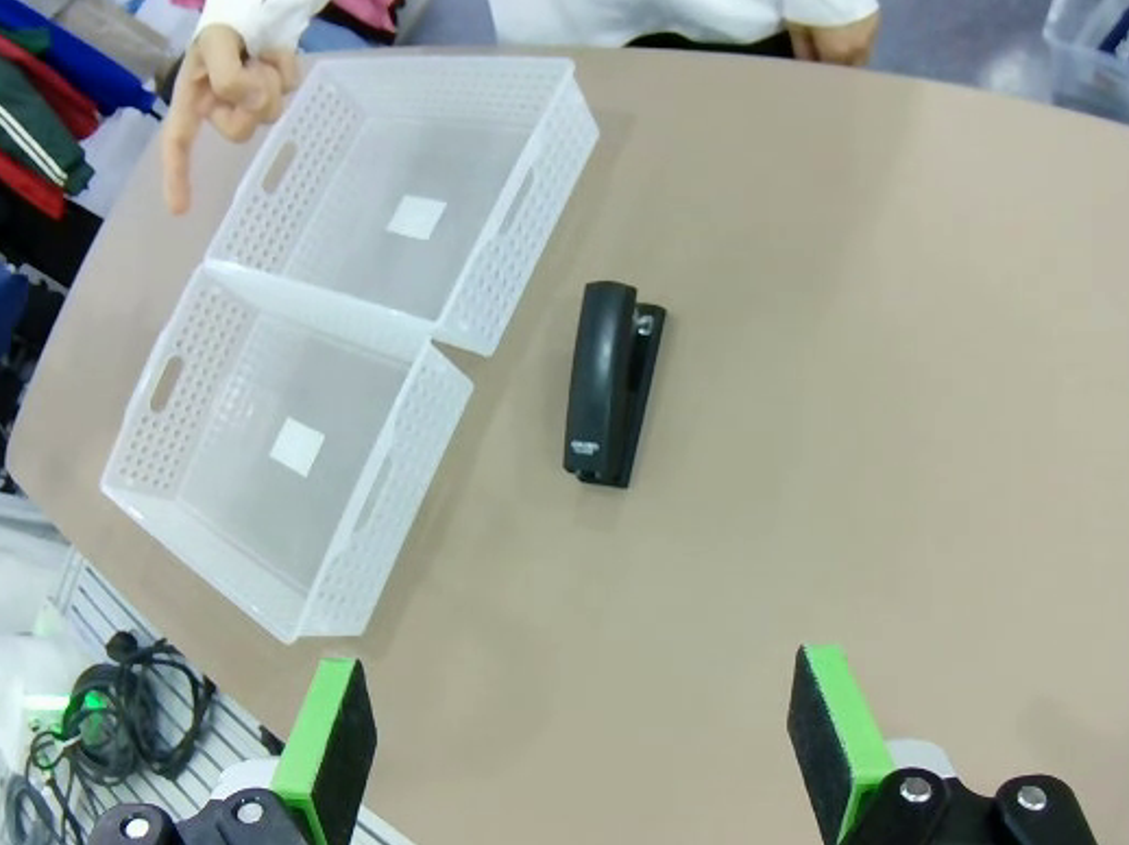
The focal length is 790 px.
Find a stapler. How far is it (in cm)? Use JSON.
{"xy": [609, 382], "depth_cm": 44.7}
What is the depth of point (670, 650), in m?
0.433
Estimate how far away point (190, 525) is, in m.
0.606
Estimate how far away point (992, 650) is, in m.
0.358
